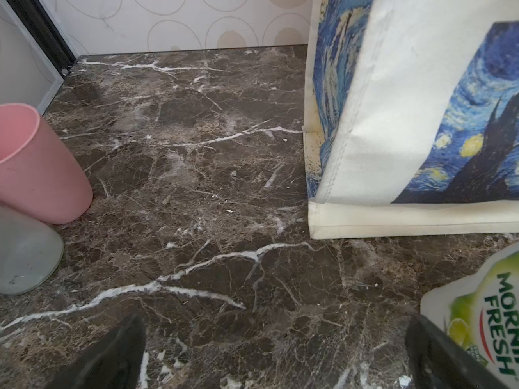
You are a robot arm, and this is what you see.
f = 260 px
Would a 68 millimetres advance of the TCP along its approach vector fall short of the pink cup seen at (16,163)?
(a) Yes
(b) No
a
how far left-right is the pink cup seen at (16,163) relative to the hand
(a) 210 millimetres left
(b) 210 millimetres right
a
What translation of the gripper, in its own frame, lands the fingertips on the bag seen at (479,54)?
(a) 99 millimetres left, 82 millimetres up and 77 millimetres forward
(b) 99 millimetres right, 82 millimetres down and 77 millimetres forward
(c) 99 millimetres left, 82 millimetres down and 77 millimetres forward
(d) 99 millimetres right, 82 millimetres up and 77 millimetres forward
d
